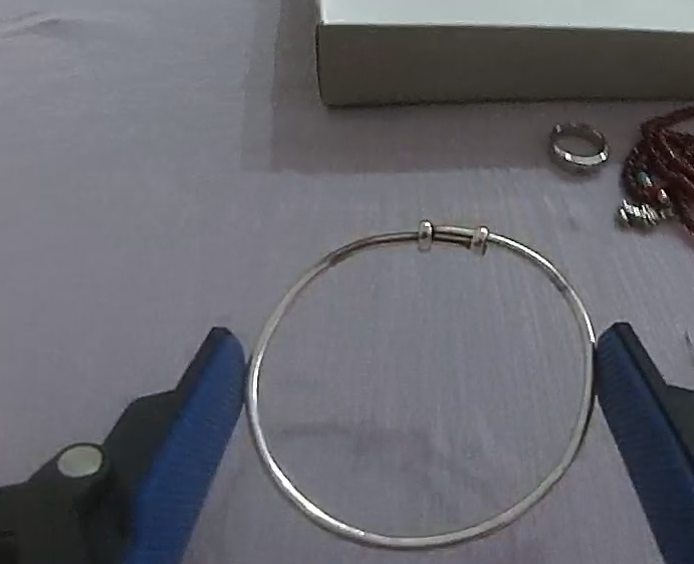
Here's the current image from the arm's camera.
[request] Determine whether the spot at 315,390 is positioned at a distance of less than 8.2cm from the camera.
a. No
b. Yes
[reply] a
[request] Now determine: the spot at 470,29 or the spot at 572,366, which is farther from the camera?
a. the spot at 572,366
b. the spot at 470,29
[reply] b
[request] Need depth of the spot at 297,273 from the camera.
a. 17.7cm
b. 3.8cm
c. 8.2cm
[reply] a
